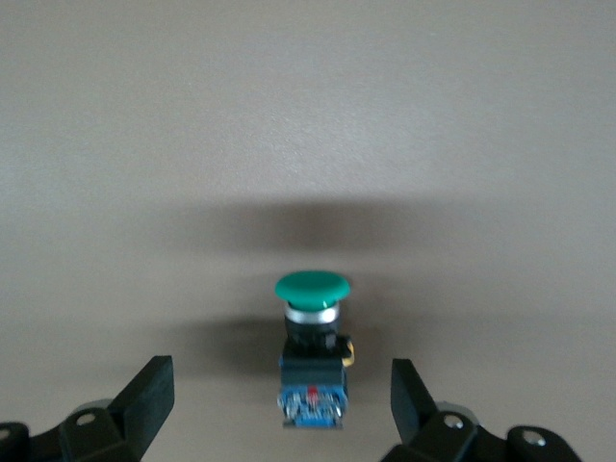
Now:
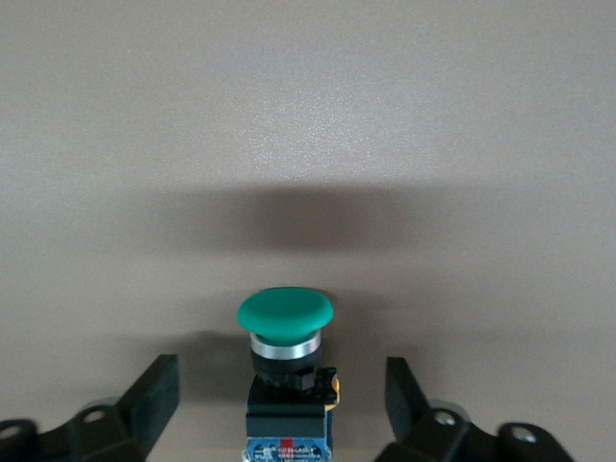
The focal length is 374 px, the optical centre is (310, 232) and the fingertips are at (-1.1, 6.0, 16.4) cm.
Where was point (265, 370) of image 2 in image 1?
[296, 331]
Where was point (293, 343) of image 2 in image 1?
[318, 309]
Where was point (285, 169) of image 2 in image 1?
[311, 177]
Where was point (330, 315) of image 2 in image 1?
[348, 290]
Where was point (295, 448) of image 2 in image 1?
[318, 394]
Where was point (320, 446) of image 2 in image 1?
[338, 392]
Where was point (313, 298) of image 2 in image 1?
[333, 277]
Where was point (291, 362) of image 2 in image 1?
[317, 326]
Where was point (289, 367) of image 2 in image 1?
[315, 330]
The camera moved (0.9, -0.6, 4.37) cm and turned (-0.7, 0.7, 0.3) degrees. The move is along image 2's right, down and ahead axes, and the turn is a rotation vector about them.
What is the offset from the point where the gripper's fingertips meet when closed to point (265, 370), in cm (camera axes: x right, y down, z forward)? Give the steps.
Match in image 1: (296, 331)
Lens distortion: small
Corrected for the turn = (296, 331) rotated by (0.7, -0.7, -0.3) degrees = (292, 326)
Parallax in y = 326 - 370 = -44 px
Pixels from centre = 326 - 232 = 94 px
Depth = (focal length * move down - pixels from centre * move ahead) / parallax = (374 * (-0.6) - 94 * 4.37) / (-44) = (-224.4 - 410.78) / (-44) = -635.18 / (-44) = 14.4 cm
Right of the camera = (x - centre x) * depth / focal length = (265 - 310) * 14.4 / 374 = -1.7 cm
Down from the camera = (y - centre y) * depth / focal length = (370 - 232) * 14.4 / 374 = 5.3 cm
Offset = (right, down, depth) - fingertips = (-1.7, 5.3, 14.4) - (-1.1, 6.0, 16.4) = (-0.6, -0.7, -2.0) cm
Between the fingers? yes
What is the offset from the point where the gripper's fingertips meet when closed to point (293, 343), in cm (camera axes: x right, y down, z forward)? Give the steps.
Match in image 1: (318, 309)
Lens distortion: small
Corrected for the turn = (318, 309) rotated by (0.7, -0.7, -0.3) degrees = (314, 304)
Parallax in y = 304 - 343 = -39 px
Pixels from centre = 304 - 232 = 72 px
Depth = (focal length * move down - pixels from centre * move ahead) / parallax = (374 * (-0.6) - 72 * 4.37) / (-39) = (-224.4 - 314.64) / (-39) = -539.04 / (-39) = 13.8 cm
Right of the camera = (x - centre x) * depth / focal length = (293 - 310) * 13.8 / 374 = -0.6 cm
Down from the camera = (y - centre y) * depth / focal length = (343 - 232) * 13.8 / 374 = 4.1 cm
Offset = (right, down, depth) - fingertips = (-0.6, 4.1, 13.8) - (-1.1, 6.0, 16.4) = (0.5, -1.9, -2.6) cm
Between the fingers? no
